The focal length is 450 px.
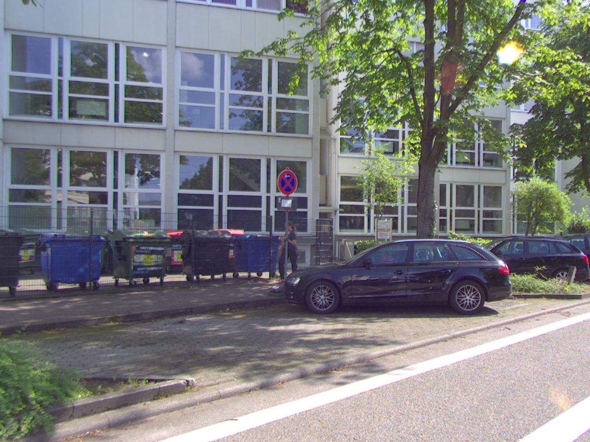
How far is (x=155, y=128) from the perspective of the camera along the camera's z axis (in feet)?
53.5

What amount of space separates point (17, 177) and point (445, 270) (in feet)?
50.7

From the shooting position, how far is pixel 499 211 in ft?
85.3

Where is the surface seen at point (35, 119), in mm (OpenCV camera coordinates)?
(-8811, -3335, 15586)

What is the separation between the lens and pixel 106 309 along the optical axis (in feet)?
28.5

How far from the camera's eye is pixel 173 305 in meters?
9.19

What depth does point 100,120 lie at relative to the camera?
16246mm

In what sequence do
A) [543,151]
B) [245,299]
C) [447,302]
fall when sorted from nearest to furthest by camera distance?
[447,302] → [245,299] → [543,151]

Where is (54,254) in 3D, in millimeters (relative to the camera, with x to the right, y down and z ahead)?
(-5375, 721, 10202)

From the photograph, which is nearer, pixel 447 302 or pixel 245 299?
pixel 447 302

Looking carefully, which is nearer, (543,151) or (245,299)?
(245,299)

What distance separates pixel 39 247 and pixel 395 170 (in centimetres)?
1449

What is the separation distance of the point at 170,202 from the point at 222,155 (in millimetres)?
2531

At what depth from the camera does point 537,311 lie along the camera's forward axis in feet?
27.9

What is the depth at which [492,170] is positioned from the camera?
82.9ft

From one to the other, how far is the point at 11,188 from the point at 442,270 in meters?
14.3

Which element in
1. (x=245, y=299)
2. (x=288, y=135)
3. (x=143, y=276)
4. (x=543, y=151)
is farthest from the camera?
(x=543, y=151)

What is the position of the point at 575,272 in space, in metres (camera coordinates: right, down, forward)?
(8.28, 1.47, 12.92)

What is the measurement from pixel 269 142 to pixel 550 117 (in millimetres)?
13789

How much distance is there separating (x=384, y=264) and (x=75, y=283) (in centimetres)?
707

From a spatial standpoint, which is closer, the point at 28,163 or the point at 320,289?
the point at 320,289

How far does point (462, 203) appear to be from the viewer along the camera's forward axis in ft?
96.0

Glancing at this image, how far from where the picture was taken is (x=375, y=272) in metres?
8.64
